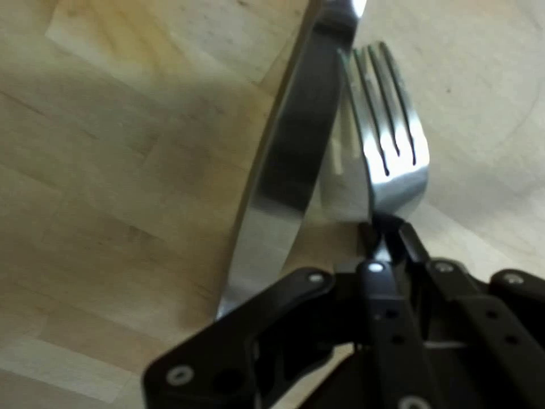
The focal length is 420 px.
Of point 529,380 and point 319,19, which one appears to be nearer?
point 529,380

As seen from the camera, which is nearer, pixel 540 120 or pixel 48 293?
pixel 540 120

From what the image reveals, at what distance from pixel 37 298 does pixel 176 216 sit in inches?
2.71

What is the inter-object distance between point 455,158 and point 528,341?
8.7 cm

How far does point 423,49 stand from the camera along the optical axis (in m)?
0.136

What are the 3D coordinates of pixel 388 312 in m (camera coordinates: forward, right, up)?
(0.096, 0.027, -0.025)

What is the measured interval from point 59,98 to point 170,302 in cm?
8.9

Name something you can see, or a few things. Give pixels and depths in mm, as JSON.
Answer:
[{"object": "knife", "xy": [287, 147], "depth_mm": 147}, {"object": "silver fork", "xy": [394, 136], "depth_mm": 139}]

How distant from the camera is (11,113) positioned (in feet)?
0.468

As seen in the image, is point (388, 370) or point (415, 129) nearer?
point (388, 370)

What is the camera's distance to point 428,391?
69mm

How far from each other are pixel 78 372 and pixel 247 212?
113mm

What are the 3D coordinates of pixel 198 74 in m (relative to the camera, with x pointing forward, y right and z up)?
(0.139, -0.024, 0.043)

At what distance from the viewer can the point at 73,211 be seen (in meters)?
0.160

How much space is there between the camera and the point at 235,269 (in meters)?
0.173

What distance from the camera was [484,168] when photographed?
0.515 ft

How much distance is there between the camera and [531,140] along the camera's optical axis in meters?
0.152

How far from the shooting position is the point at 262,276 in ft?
0.569
